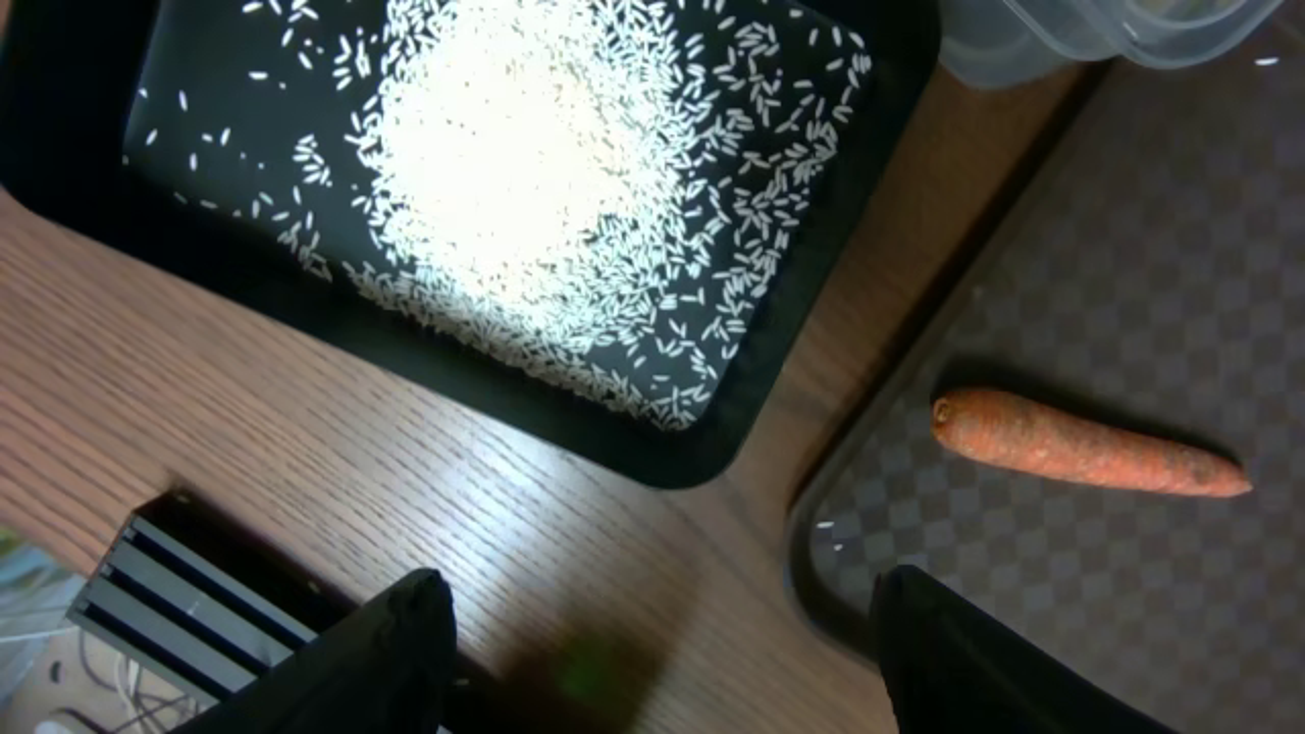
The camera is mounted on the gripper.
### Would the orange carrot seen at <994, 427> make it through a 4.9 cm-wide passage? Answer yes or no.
yes

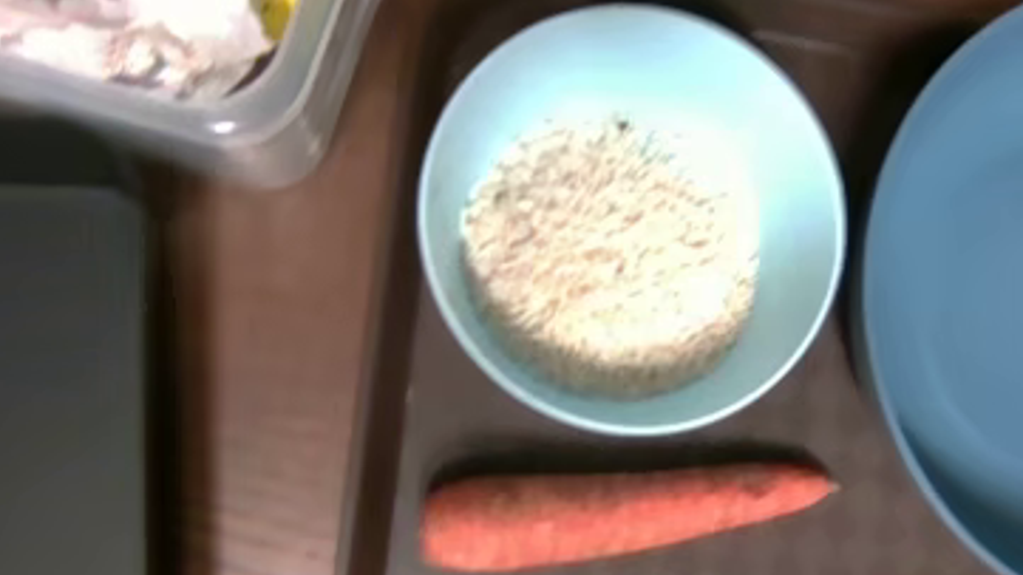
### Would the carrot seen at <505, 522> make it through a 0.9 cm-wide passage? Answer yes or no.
no

